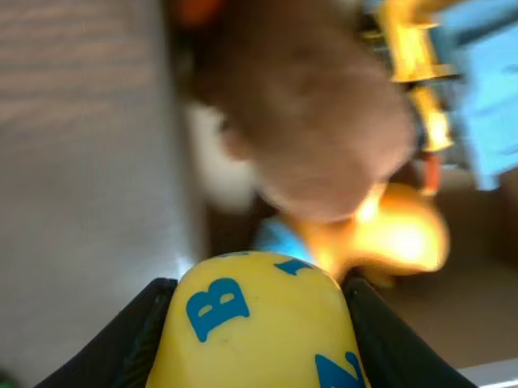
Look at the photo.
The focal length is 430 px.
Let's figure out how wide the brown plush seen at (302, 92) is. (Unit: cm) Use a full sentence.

For the brown plush seen at (302, 92), the width is 9.7 centimeters.

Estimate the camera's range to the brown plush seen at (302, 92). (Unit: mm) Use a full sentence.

In this image, the depth of the brown plush seen at (302, 92) is roughly 165 millimeters.

